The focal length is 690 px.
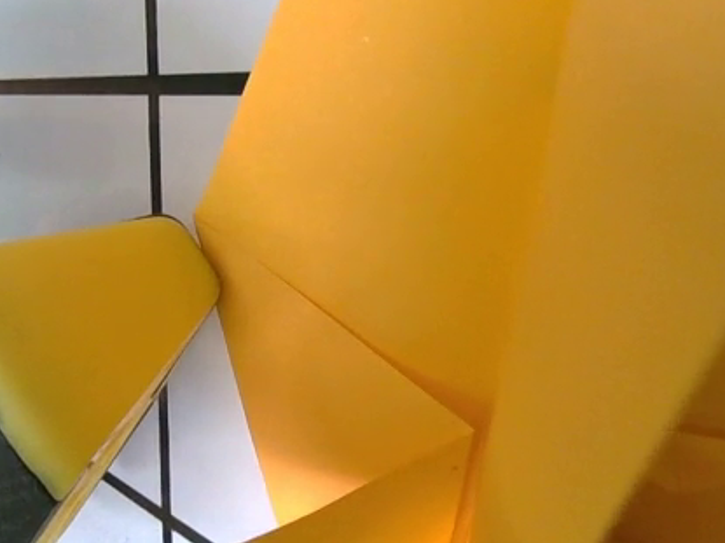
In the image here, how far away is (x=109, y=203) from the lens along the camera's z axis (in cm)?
16.0

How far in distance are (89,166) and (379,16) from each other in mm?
91

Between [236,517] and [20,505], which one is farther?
[236,517]

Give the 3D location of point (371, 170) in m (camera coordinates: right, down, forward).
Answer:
(0.001, -0.015, 0.107)

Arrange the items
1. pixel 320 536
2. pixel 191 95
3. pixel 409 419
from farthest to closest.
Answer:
pixel 191 95, pixel 409 419, pixel 320 536

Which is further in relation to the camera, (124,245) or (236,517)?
(236,517)

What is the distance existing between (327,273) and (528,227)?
0.04 m

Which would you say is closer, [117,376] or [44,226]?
[117,376]

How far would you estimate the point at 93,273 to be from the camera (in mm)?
100

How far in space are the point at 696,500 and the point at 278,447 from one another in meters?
0.07

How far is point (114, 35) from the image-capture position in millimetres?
149

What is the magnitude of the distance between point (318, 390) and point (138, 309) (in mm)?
35

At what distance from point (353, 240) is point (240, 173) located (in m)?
0.03

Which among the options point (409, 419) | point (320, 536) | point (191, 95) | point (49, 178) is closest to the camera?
point (320, 536)

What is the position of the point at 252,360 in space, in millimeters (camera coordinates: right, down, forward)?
(-21, 17, 132)

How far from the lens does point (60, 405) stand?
0.281 feet

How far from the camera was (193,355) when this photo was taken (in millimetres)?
146

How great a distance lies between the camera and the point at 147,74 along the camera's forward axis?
0.469ft

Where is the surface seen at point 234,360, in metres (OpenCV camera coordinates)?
(-0.025, 0.018, 0.136)

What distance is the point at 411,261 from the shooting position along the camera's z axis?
0.10 m

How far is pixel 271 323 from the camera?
0.13 metres

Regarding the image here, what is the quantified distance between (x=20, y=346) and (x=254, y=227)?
5.0 centimetres

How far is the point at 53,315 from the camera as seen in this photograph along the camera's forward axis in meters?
0.09
